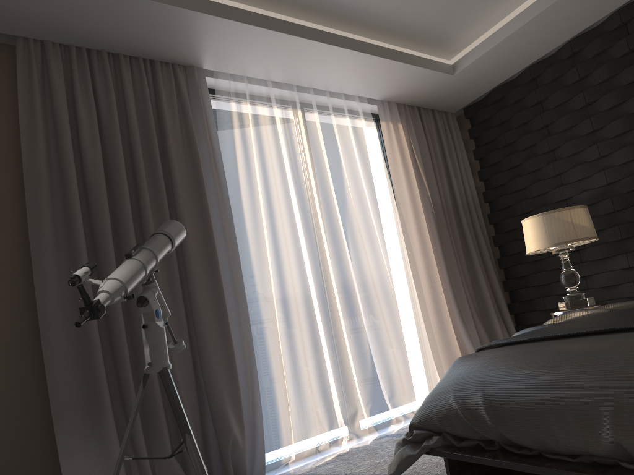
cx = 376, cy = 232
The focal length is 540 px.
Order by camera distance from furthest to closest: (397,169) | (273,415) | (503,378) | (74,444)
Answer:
(397,169) → (273,415) → (74,444) → (503,378)

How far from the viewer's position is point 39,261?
2.57m

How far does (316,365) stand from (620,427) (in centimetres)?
231

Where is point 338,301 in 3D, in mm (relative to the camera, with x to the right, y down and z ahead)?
(-258, 464, 3637)

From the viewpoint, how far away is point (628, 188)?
368cm

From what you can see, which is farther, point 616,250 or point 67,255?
point 616,250

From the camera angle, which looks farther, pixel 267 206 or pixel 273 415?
pixel 267 206

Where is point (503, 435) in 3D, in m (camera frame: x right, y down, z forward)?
(0.42, 0.67, 1.80)

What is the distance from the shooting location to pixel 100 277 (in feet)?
8.89

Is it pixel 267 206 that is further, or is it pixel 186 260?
pixel 267 206

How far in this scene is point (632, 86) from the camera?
3.64m

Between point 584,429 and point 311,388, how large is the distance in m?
2.18

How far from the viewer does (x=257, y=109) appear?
363 cm

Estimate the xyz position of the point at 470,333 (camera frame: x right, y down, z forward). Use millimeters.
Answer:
(744, 806, 4316)

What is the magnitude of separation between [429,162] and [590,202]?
1335mm

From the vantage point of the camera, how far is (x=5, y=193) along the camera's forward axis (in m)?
2.63

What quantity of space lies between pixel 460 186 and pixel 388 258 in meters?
1.12

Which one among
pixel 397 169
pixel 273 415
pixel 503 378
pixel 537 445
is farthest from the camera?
pixel 397 169

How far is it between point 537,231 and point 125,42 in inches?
105

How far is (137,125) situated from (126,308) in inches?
39.5

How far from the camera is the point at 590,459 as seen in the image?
1.53 meters

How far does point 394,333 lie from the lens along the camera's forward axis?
3980mm

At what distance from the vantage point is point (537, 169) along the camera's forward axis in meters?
4.34
